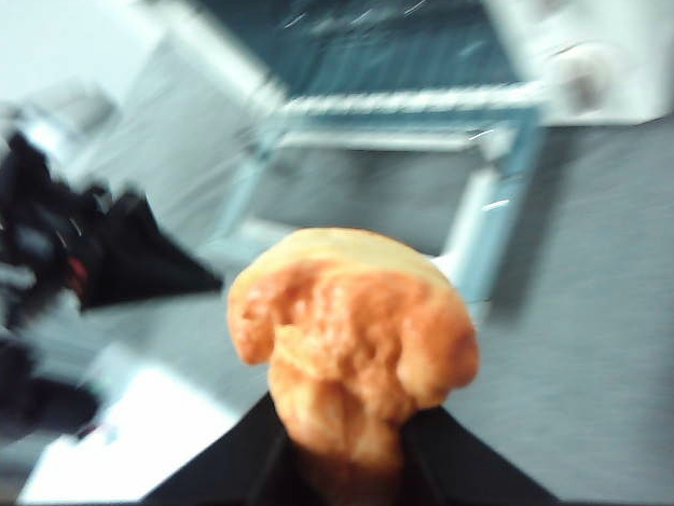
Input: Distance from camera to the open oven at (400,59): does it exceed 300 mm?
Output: Yep.
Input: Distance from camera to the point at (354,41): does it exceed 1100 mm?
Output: Nope.
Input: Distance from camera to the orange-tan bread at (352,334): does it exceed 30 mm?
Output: Yep.
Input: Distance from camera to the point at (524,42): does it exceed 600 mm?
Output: Nope.
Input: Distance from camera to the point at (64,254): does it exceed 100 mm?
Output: Yep.
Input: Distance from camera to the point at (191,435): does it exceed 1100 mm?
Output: Nope.
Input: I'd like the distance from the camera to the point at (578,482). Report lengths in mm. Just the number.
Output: 262
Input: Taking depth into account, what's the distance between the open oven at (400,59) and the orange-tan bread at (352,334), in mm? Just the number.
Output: 433
